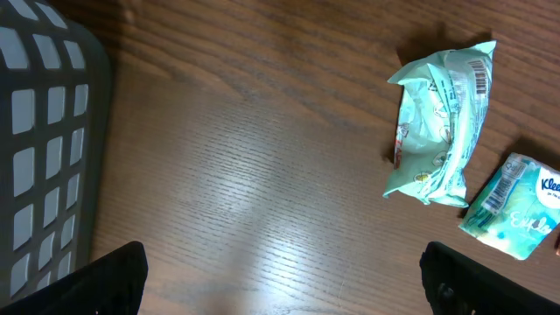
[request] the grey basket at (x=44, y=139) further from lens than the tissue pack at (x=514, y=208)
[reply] no
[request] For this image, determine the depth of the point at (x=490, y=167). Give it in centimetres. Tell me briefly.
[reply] From where the picture was taken, the point at (x=490, y=167) is about 23.7 centimetres away.
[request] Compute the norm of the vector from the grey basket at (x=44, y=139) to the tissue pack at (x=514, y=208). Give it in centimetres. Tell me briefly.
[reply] Going straight from the grey basket at (x=44, y=139) to the tissue pack at (x=514, y=208) covers 32.0 centimetres.
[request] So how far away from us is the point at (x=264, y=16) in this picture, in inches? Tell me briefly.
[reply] Looking through the camera, the point at (x=264, y=16) is about 8.4 inches away.
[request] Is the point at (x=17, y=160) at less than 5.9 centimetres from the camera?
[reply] no
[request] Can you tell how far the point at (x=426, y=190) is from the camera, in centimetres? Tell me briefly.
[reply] Looking through the camera, the point at (x=426, y=190) is about 20.7 centimetres away.
